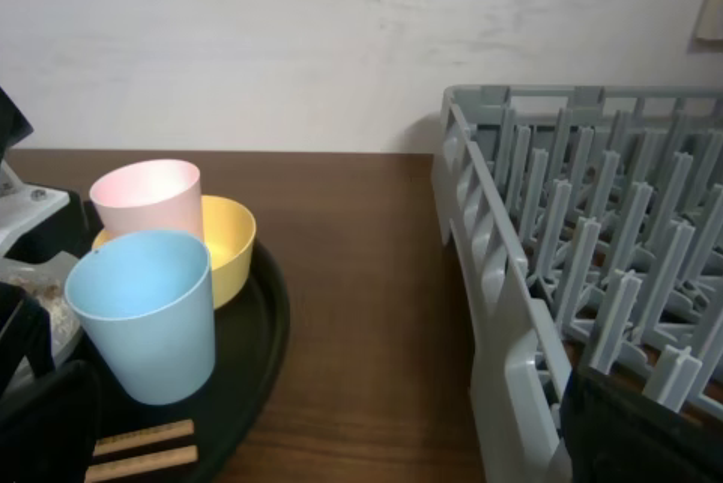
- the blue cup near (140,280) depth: 0.30 m.
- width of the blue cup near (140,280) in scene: 0.07 m.
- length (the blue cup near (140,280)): 0.10 m.
